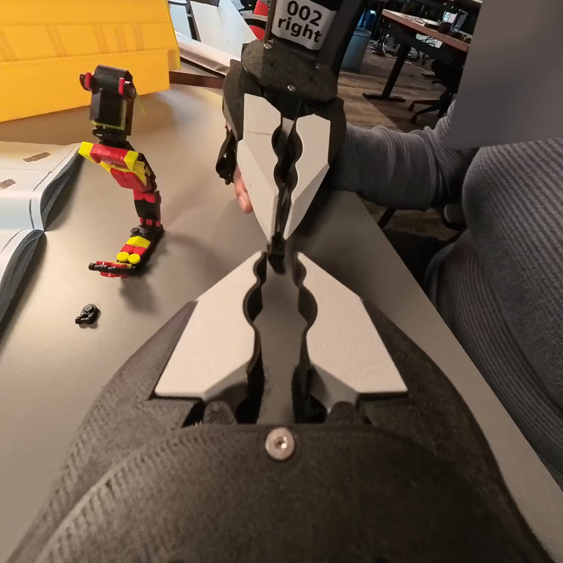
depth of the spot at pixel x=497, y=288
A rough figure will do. 8 inches.
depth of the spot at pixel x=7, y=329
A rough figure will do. 6 inches.
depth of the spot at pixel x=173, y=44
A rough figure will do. 13 inches.
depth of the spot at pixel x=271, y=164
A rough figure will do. 6 inches.
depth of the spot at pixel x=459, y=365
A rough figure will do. 7 inches.
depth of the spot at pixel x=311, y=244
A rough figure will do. 9 inches.
